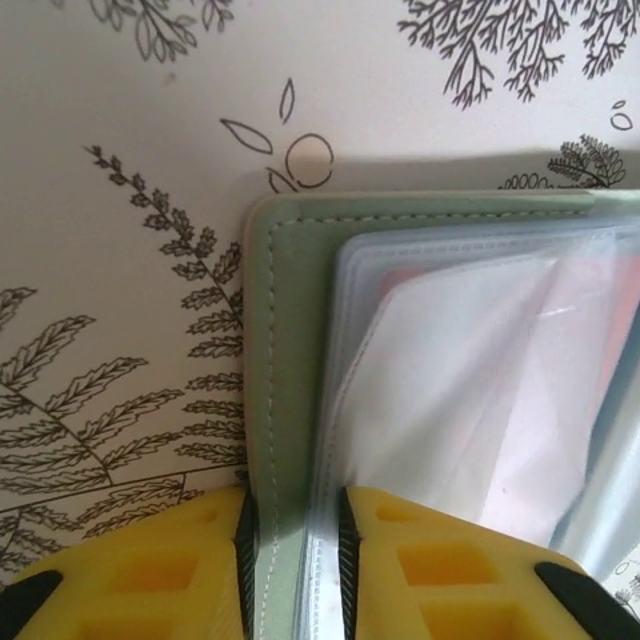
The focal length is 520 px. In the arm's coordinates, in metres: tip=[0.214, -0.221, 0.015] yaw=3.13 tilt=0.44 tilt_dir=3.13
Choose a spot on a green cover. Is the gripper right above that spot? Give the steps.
Green cover: pixel (280, 400)
Spot straight below the gripper: (293, 504)
Gap right in the image ≈ -0.001 m
Gap up in the image ≈ 0.024 m
Image right, in the arm's axes = (cos(yaw), sin(yaw)) = (cos(3.13), sin(3.13)) = (-1.000, 0.012)
Image up, in the arm's axes = (-sin(yaw), cos(yaw)) = (-0.012, -1.000)
Move = gap right · image right + gap up · image up = -0.001 · (-1.000, 0.012) + 0.024 · (-0.012, -1.000) = (0.001, -0.024) m
New position = tip + move = (0.214, -0.221) + (0.001, -0.024) = (0.215, -0.245) m
Length of the move = √(0.001² + (-0.024)²) = 0.024 m
Lined up (within 0.02 m)? 0.024 ≥ 0.02, so no
